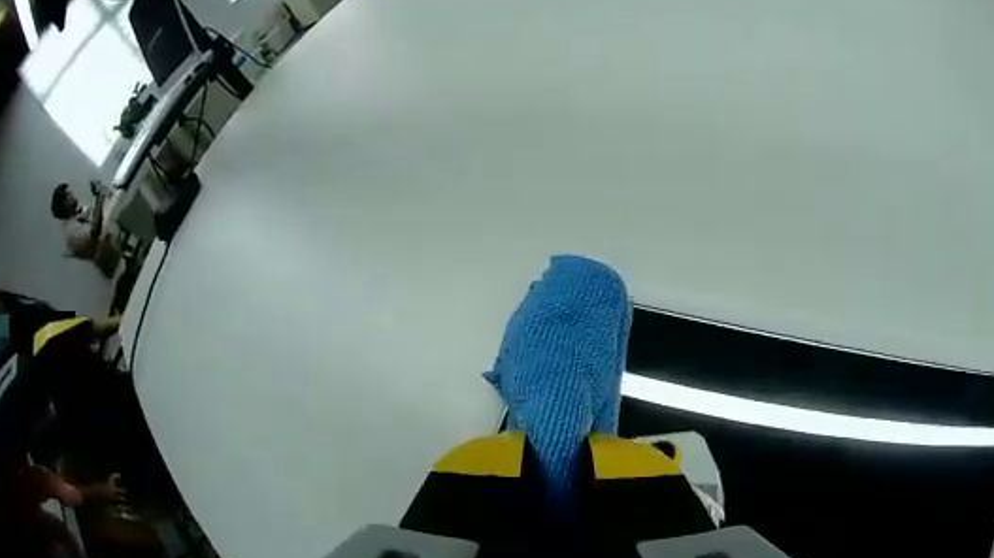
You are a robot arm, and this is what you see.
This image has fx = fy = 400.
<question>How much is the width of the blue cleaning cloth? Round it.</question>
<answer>4 centimeters</answer>
